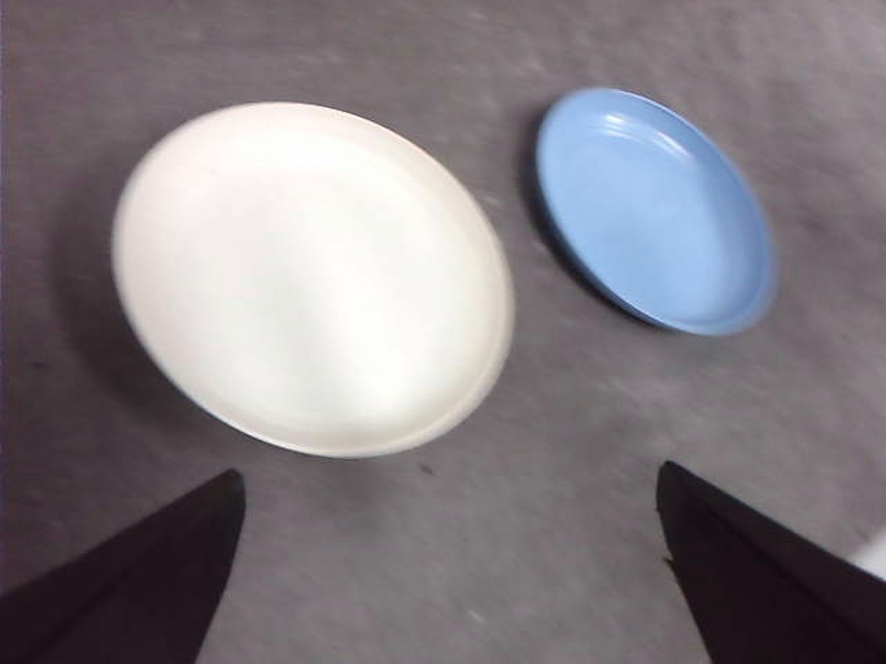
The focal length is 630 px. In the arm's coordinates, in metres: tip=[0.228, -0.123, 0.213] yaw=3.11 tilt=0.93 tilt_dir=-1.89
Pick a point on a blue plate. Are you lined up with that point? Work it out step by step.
Blue plate: pixel (654, 210)
Spot straight below the gripper: (302, 602)
Offset right in the image ≈ 0.233 m
Offset up in the image ≈ 0.286 m
Image right, in the arm's axes = (cos(yaw), sin(yaw)) = (cos(3.11), sin(3.11)) = (-1.000, 0.032)
Image up, in the arm's axes = (-sin(yaw), cos(yaw)) = (-0.032, -1.000)
Move = offset right × image right + offset up × image up = 0.233 × (-1.000, 0.032) + 0.286 × (-0.032, -1.000) = (-0.242, -0.279) m
Goal = tip + move = (0.228, -0.123) + (-0.242, -0.279) = (-0.014, -0.402) m
Length of the move = √((-0.242)² + (-0.279)²) = 0.369 m
Lined up (within 0.02 m)? 0.369 ≥ 0.02, so no
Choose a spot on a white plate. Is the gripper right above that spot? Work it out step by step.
White plate: pixel (312, 277)
Spot straight below the gripper: (302, 602)
Offset right in the image ≈ -0.016 m
Offset up in the image ≈ 0.164 m
Image right, in the arm's axes = (cos(yaw), sin(yaw)) = (cos(3.11), sin(3.11)) = (-1.000, 0.032)
Image up, in the arm's axes = (-sin(yaw), cos(yaw)) = (-0.032, -1.000)
Move = offset right × image right + offset up × image up = -0.016 × (-1.000, 0.032) + 0.164 × (-0.032, -1.000) = (0.011, -0.165) m
Goal = tip + move = (0.228, -0.123) + (0.011, -0.165) = (0.239, -0.288) m
Length of the move = √(0.011² + (-0.165)²) = 0.165 m
Lined up (within 0.02 m)? 0.165 ≥ 0.02, so no
